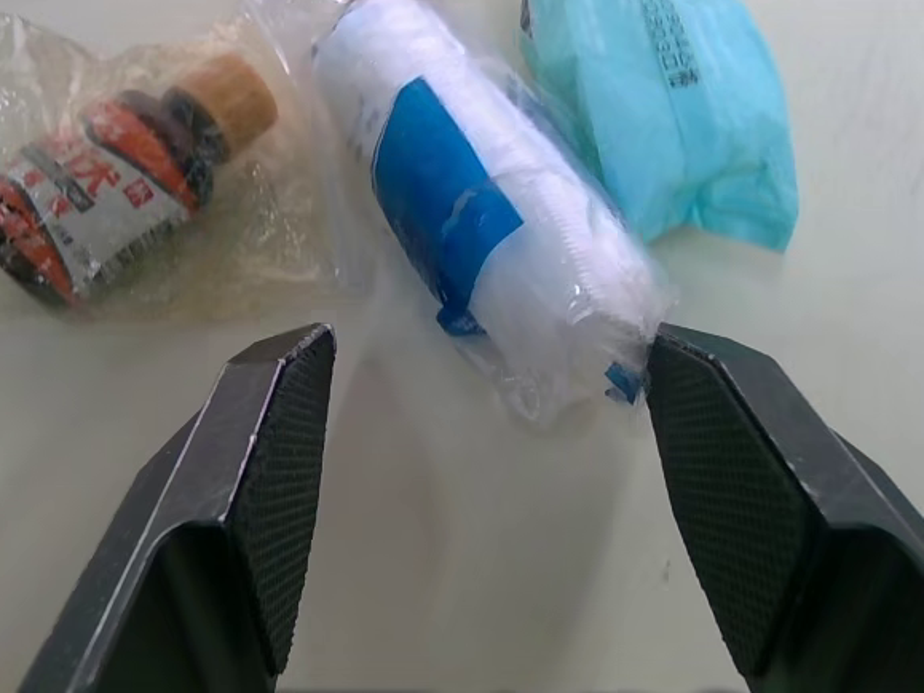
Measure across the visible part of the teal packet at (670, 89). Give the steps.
Actual size ≈ 5.1 cm
Edges: (543, 89), (784, 89)
Size in the image = 784 − 543 = 241 px
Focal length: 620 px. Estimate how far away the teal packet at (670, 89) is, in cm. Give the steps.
Distance from the camera = focal length × actual size ÷ size in the image = 620 × 5.1 ÷ 241 = 13.1 cm
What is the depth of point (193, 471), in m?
0.063
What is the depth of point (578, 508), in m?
0.104
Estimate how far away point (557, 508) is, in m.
0.105
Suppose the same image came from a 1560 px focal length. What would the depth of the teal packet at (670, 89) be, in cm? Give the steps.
Distance from the camera = focal length × actual size ÷ size in the image = 1560 × 5.1 ÷ 241 = 33.0 cm
